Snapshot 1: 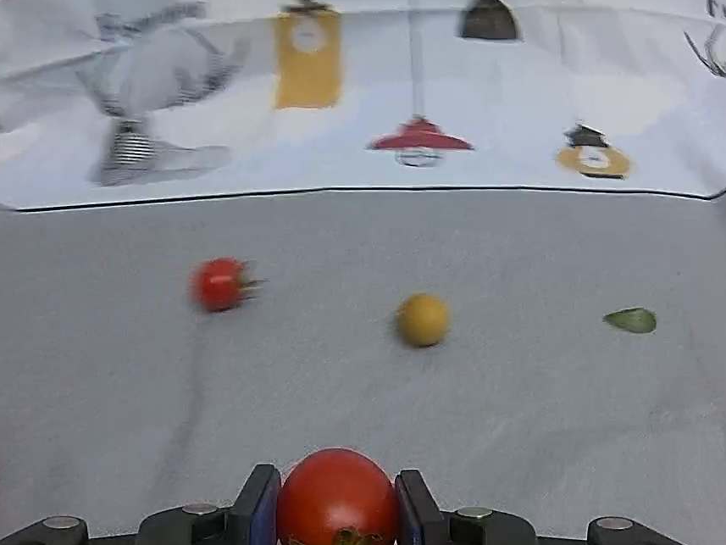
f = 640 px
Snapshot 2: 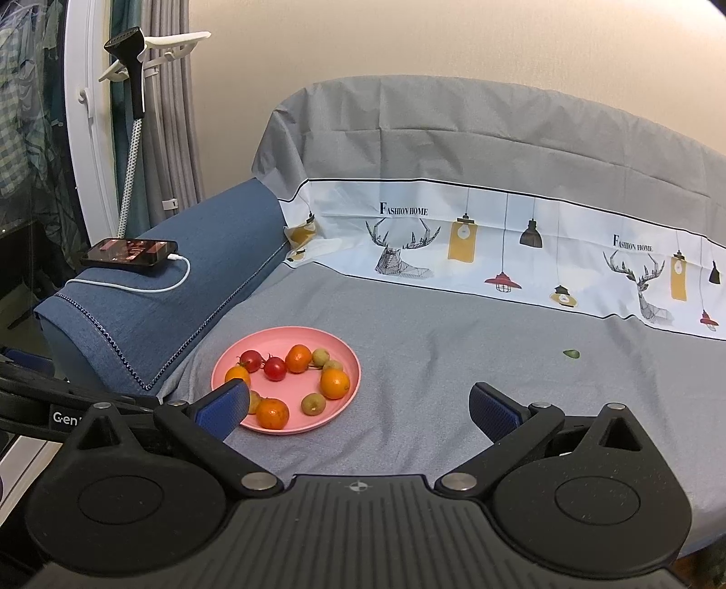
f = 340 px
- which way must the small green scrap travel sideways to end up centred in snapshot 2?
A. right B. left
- B
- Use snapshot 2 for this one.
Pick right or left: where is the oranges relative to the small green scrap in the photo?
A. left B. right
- A
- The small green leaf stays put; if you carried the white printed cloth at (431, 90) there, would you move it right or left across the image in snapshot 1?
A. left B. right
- B
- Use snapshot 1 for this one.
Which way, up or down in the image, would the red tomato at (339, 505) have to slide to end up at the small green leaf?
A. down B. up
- B
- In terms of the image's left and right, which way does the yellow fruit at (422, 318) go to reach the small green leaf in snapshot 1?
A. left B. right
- B
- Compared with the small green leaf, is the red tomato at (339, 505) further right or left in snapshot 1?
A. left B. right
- A
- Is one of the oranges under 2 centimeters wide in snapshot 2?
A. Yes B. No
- B
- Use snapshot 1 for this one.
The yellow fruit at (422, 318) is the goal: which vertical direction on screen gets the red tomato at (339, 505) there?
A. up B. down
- A
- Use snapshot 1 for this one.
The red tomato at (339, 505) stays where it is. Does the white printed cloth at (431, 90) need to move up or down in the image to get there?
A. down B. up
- A
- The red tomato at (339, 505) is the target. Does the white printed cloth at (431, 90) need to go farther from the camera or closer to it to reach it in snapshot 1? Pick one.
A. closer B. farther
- A
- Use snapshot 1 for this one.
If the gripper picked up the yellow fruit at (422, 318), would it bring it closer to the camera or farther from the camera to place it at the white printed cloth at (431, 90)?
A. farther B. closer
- A
